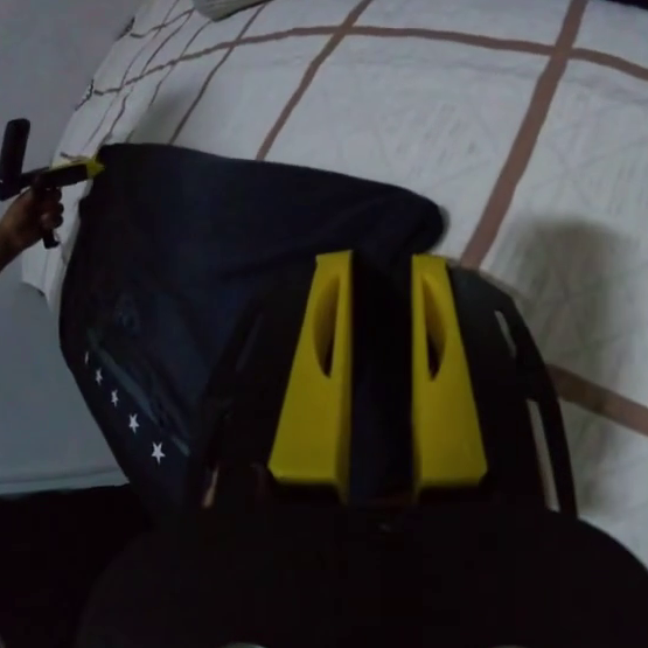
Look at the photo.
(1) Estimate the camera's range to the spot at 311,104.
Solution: 27.0 centimeters.
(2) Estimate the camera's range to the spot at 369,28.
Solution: 24.6 centimeters.
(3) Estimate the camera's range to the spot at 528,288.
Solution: 16.0 centimeters.
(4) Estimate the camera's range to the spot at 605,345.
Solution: 13.4 centimeters.
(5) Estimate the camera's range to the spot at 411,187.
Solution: 20.6 centimeters.
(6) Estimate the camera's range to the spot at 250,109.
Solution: 32.0 centimeters.
